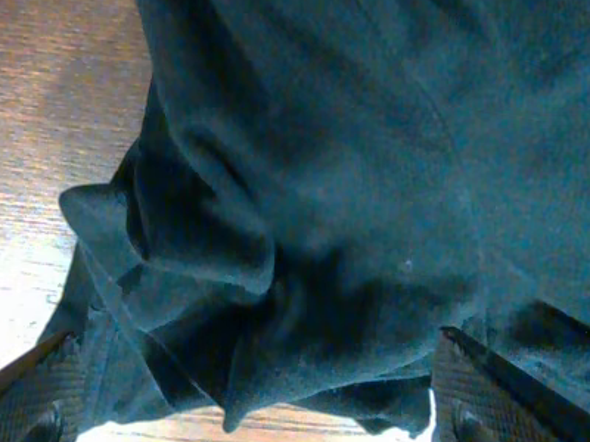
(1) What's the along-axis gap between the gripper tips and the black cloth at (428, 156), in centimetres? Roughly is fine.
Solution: 6 centimetres ahead.
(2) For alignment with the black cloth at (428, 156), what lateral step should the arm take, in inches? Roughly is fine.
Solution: 2 inches to the right, approximately.
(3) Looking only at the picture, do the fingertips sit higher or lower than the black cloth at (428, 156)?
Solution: The fingertips are lower in the picture.
